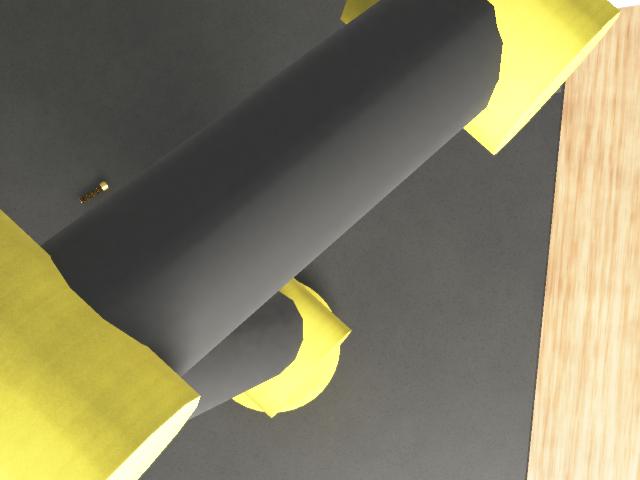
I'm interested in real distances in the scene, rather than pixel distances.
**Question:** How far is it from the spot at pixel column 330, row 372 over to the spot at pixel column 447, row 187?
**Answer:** 0.20 m

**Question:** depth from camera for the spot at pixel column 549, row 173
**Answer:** 1.29 m

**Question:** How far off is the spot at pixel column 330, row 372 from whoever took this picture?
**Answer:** 1.23 m

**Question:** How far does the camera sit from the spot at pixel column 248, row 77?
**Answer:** 1.31 m

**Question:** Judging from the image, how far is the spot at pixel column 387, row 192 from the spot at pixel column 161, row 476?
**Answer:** 0.72 m

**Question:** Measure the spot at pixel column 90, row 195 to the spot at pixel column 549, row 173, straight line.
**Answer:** 0.42 m

